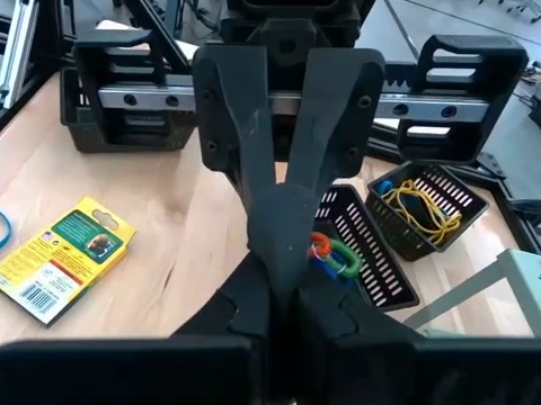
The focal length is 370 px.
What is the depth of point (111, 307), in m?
0.32
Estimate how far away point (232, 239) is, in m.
0.41
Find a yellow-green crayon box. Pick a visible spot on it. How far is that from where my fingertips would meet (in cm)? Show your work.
Where the fingertips would meet: at (275, 262), depth ≈ 10.9 cm
Yellow-green crayon box: at (55, 266), depth ≈ 32.4 cm
Forward = object depth − fingertip depth = 32.4 − 10.9 = 21.5 cm
Right of the fingertips ≈ -17.4 cm
Down from the fingertips ≈ 4.0 cm
Straight-line distance = √(forward² + right² + down²) = √(21.5² + (-17.4)² + 4.0²) = 27.9 cm
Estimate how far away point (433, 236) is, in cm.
45.4
